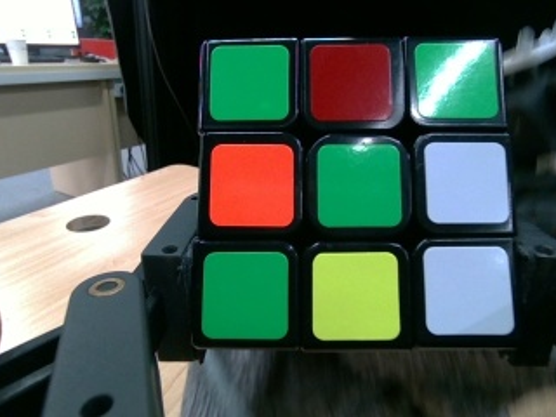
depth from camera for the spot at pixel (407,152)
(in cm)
around 7 centimeters
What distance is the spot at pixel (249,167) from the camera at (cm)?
around 8 centimeters
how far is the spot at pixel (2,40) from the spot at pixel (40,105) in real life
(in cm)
around 36 centimeters
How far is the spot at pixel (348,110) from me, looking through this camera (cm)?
around 8 centimeters
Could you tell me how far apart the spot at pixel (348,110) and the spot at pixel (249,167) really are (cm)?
around 2 centimeters
